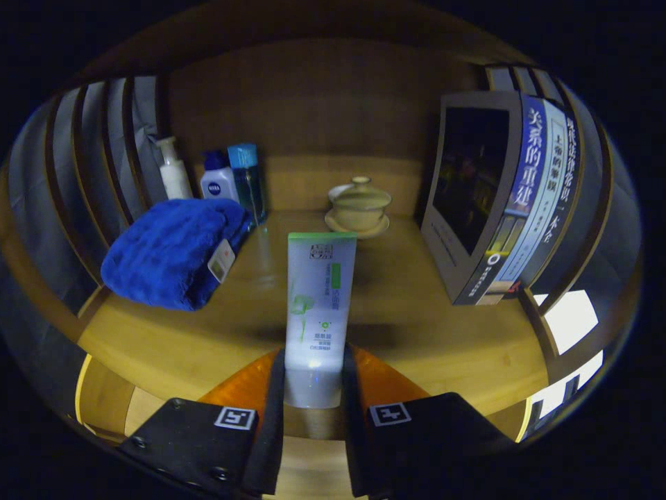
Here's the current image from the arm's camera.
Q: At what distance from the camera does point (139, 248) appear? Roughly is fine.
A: approximately 19 cm
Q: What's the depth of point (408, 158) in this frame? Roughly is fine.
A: approximately 33 cm
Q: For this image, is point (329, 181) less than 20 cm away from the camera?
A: no
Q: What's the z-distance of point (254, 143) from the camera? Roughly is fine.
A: approximately 32 cm
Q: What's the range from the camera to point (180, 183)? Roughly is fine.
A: approximately 31 cm
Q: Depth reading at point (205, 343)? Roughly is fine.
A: approximately 16 cm
